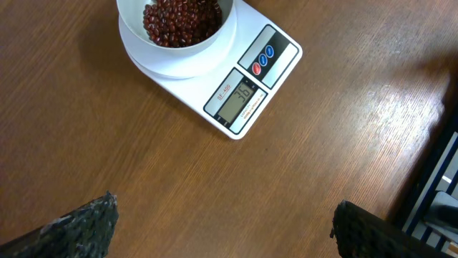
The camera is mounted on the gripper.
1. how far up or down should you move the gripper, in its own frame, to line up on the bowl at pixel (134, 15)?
73 millimeters up
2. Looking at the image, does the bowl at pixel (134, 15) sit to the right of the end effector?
no
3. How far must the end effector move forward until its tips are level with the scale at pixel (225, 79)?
approximately 219 millimeters
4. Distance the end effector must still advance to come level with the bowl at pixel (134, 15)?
approximately 215 millimeters
